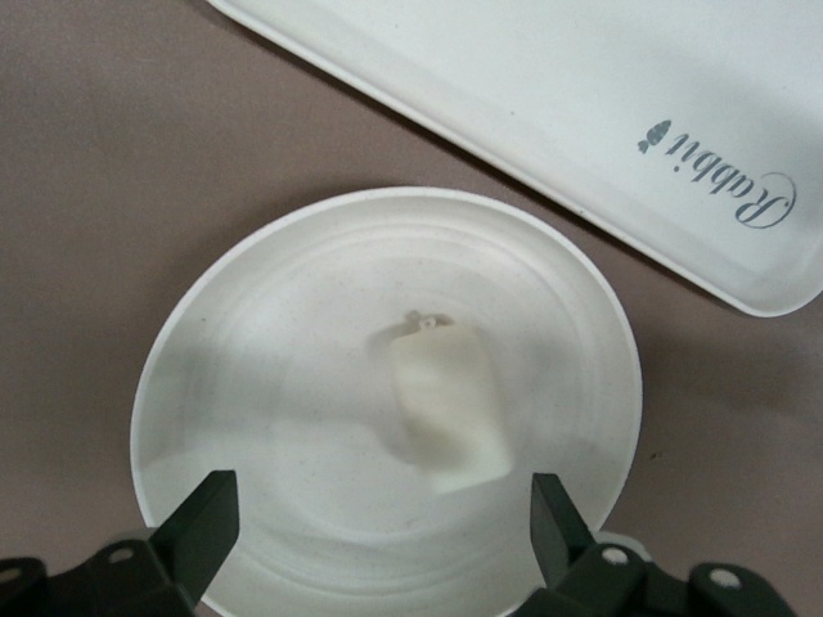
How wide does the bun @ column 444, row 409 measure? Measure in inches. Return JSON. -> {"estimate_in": 1.5}
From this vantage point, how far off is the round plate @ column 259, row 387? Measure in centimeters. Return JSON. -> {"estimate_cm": 19.0}
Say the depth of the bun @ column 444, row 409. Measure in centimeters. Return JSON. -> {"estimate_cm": 20.4}
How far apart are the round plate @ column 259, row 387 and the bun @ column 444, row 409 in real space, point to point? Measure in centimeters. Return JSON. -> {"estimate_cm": 7.4}
